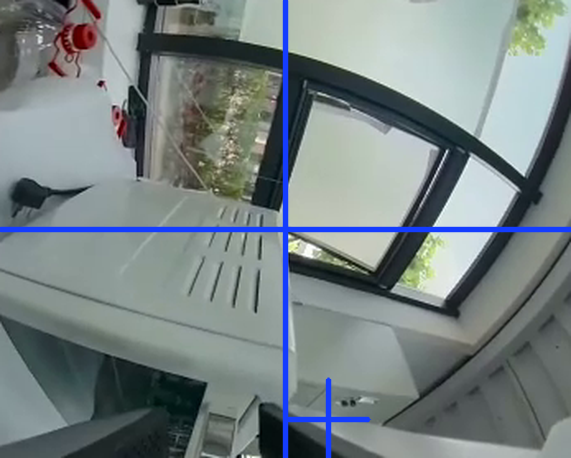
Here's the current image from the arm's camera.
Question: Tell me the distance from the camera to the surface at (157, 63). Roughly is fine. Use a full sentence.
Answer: The surface at (157, 63) appears at a camera distance of 100 centimetres.

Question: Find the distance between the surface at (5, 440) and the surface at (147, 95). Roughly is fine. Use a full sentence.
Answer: distance from the surface at (5, 440) to the surface at (147, 95) is roughly 131 centimetres

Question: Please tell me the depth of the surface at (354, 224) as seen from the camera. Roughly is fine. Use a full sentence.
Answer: The surface at (354, 224) appears at a camera distance of 150 centimetres.

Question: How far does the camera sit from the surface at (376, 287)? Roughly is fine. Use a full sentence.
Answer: The camera depth at the surface at (376, 287) is 150 centimetres.

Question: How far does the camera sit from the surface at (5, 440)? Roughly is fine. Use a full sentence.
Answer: The camera is separated from the surface at (5, 440) by 10 centimetres.

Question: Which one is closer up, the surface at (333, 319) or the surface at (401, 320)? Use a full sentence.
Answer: Looking at the surface at (333, 319) and the surface at (401, 320), the camera sits closer to the surface at (333, 319).

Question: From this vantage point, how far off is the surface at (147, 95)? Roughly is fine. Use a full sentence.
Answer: The image puts the surface at (147, 95) at a depth of 102 centimetres.

